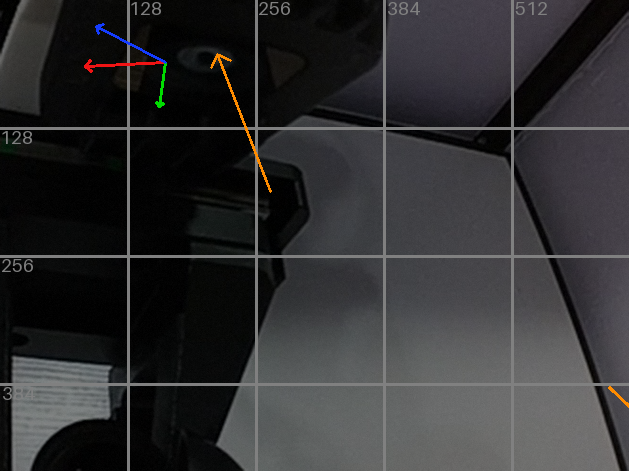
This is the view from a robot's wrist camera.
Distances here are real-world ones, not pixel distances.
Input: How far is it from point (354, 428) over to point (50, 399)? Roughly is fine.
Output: 23 cm
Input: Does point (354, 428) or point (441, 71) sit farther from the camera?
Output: Point (441, 71)
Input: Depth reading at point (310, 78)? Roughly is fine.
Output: 8 cm
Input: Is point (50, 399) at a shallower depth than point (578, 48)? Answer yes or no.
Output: Yes
